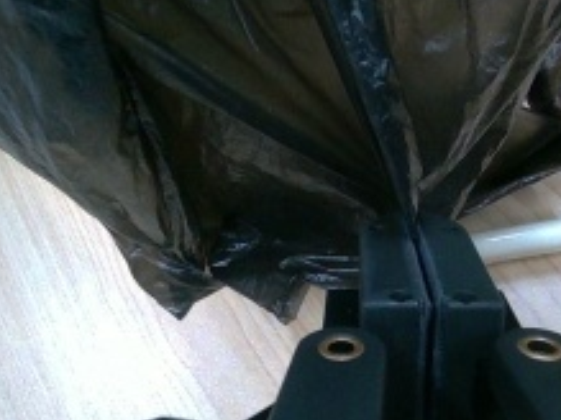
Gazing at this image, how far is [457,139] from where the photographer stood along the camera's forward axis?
9.5 cm

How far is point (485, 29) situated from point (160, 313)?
14.2 cm

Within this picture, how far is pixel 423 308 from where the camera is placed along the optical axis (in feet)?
0.249

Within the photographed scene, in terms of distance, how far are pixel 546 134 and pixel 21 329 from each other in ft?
0.592

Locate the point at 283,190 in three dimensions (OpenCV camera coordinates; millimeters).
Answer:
(1, -4, 109)

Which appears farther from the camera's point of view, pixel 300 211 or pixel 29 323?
pixel 29 323

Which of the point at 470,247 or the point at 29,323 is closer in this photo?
the point at 470,247

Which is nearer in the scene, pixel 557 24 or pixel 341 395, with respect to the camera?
pixel 341 395

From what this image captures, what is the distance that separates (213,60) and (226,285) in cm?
6.9

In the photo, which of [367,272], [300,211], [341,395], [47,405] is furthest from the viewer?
[47,405]

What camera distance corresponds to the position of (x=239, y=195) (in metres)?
0.112

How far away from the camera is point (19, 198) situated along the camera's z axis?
22.1cm

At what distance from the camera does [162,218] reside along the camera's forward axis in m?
0.098

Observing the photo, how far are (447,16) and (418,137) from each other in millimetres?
20

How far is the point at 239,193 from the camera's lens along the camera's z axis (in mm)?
110

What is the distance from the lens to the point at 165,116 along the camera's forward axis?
0.294 ft

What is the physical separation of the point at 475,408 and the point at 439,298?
0.017 meters

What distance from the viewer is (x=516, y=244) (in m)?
0.164

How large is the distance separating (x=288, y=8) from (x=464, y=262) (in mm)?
46

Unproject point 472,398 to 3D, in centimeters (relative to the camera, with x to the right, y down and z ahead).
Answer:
(2.8, 2.7, 7.7)

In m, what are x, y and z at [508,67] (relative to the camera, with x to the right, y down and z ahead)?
(0.038, -0.024, 0.089)

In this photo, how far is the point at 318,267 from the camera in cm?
14.0

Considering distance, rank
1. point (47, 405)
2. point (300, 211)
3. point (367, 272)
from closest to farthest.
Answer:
point (367, 272), point (300, 211), point (47, 405)
